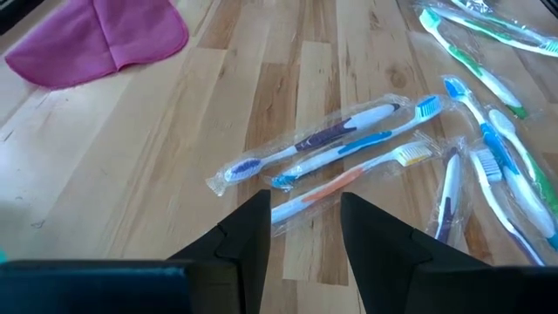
> Camera-relative depth: does the blue-and-white toothbrush @ (529, 203) move closer or farther to get to the magenta cloth @ (103, 35)?
farther
> Suppose the green-handled toothbrush @ (431, 20) doesn't move. Would the blue-and-white toothbrush @ (529, 203) have to travel farther from the camera or closer to the camera to reach it?
farther
> Relative to the green-handled toothbrush @ (431, 20), which way is the magenta cloth @ (103, 35) in the photo: right or left?
left
> Is the claw left of the blue-and-white toothbrush @ (529, 203)? (yes/no)
yes
> Toward the blue-and-white toothbrush @ (529, 203) in the image: is the green-handled toothbrush @ (431, 20) moved up or down?
down
> Which way does the blue-and-white toothbrush @ (529, 203) have to go in the picture to reach the magenta cloth @ (103, 35)? Up or down?
up
